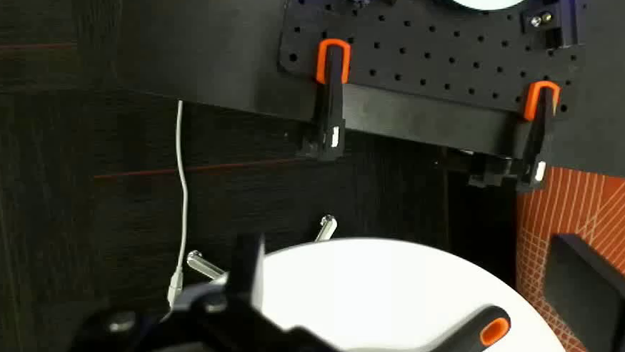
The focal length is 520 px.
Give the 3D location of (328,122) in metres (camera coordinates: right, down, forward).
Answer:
(0.013, -0.044, 0.439)

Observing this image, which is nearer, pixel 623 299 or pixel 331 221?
pixel 623 299

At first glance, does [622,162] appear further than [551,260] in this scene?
Yes

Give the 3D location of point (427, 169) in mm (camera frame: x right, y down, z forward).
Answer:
(288, -16, 1321)

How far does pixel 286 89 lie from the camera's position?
467 millimetres

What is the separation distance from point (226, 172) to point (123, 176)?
9.20 inches

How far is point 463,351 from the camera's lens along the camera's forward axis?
568mm

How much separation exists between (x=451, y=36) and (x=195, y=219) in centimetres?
87.9

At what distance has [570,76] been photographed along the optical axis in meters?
0.512

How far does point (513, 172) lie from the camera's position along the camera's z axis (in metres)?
0.507

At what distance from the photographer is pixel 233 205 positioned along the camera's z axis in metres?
1.241

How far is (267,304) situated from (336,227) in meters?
0.777

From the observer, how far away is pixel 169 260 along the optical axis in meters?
1.222

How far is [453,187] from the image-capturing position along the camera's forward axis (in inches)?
50.91

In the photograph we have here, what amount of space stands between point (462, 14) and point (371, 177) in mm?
838

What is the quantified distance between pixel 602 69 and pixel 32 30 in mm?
1093

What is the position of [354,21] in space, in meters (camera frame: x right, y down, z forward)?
(0.036, -0.133, 0.460)

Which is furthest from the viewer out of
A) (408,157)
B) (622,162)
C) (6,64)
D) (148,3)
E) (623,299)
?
(408,157)

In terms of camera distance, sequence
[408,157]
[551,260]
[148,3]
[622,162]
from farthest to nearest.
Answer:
1. [408,157]
2. [622,162]
3. [148,3]
4. [551,260]

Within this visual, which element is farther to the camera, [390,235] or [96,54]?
[390,235]

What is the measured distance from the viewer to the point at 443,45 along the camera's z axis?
0.476 metres

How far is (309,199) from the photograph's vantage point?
4.190 ft

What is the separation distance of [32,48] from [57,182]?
0.960 ft
